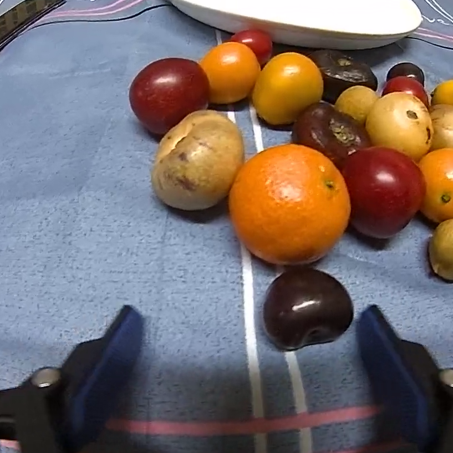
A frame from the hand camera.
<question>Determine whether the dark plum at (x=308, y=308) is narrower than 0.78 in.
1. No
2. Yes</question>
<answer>1.</answer>
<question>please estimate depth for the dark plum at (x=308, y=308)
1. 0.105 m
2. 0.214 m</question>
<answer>1.</answer>
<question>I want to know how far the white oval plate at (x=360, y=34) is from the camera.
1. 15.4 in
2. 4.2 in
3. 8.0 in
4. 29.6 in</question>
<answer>3.</answer>
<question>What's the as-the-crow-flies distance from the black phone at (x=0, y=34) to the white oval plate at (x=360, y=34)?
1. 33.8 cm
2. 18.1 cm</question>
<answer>1.</answer>
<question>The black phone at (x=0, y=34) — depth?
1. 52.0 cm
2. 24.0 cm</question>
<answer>2.</answer>
